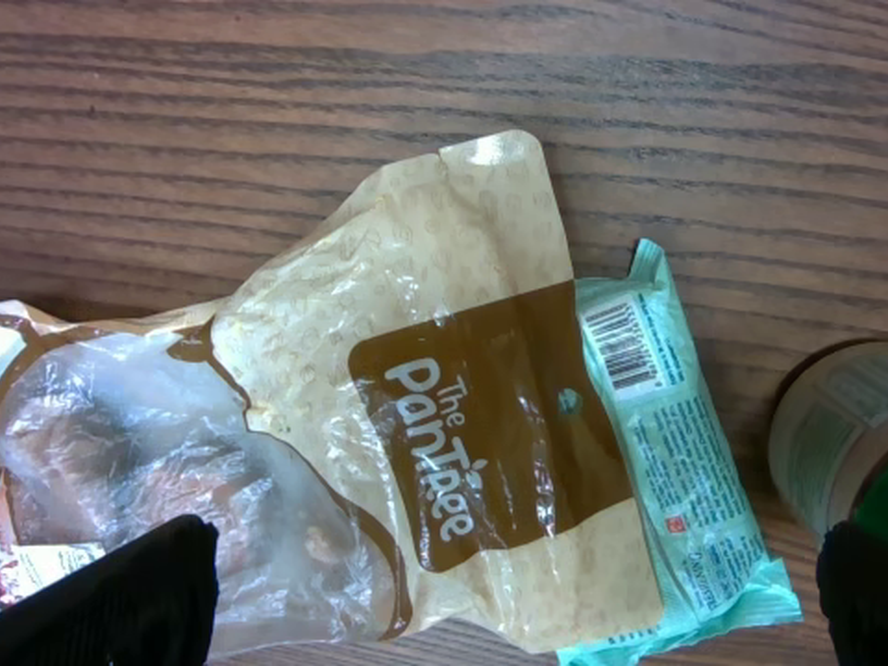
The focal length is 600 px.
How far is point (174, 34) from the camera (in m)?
0.176
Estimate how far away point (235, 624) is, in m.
0.188
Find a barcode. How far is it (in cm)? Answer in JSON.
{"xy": [609, 322], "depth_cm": 17.2}
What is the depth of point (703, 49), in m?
0.172
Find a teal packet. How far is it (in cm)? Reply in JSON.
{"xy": [720, 579], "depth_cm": 18.4}
